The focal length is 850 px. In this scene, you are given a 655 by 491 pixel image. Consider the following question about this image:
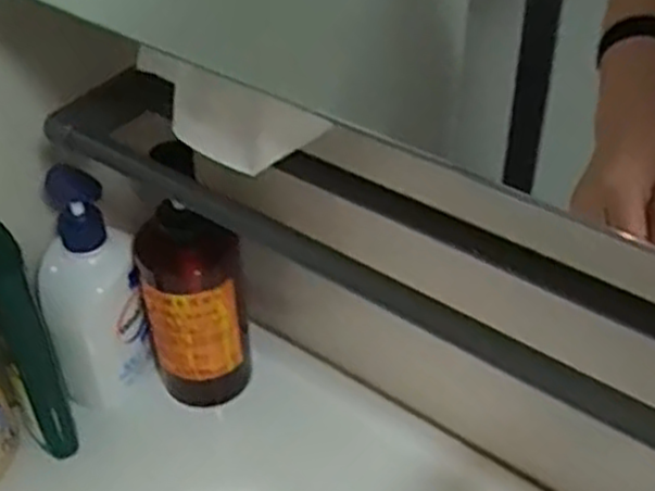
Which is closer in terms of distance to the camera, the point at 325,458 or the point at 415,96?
the point at 325,458

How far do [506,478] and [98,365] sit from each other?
307 mm

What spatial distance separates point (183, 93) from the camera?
42.4 centimetres

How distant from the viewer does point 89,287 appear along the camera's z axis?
1.925 ft

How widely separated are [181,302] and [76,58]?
0.188 m

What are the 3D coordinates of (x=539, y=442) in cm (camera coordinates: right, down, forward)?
(17.1, 15.9, 68.8)

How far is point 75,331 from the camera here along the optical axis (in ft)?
1.961

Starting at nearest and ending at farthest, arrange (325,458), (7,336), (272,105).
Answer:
(272,105) → (7,336) → (325,458)

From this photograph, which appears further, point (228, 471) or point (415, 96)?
point (415, 96)

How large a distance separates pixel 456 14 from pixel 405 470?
590 millimetres

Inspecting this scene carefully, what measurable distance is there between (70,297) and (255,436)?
0.172m

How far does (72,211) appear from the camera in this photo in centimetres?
55.8

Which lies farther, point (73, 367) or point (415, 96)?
point (415, 96)

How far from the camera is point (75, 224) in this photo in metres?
0.560

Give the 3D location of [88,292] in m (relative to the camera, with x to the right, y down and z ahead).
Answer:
(-0.166, 0.033, 0.587)

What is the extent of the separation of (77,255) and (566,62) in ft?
2.144

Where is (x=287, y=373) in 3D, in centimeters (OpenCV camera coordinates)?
(-3.2, 10.1, 67.0)

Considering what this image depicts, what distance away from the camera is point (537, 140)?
1066mm

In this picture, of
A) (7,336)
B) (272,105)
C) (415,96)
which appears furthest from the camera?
(415,96)

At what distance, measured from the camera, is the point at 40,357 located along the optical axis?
590 millimetres

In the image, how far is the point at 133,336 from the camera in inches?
24.79

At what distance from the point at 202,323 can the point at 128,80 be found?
0.182m

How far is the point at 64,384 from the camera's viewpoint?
2.018 feet
